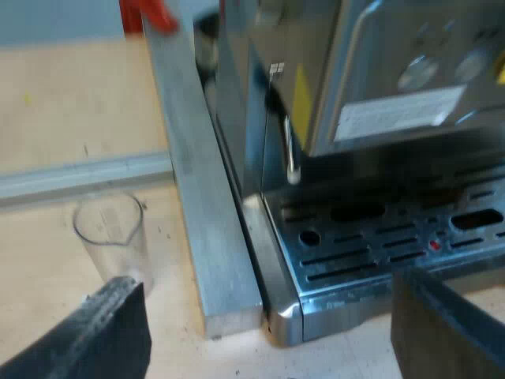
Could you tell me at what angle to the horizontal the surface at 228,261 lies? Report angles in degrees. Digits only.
1

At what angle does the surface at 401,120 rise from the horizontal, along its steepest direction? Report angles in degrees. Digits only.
89

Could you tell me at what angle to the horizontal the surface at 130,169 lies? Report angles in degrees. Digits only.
15

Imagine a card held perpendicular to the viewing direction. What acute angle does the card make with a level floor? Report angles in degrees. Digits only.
39

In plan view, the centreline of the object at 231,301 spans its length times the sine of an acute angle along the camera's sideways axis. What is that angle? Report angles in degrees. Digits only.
17

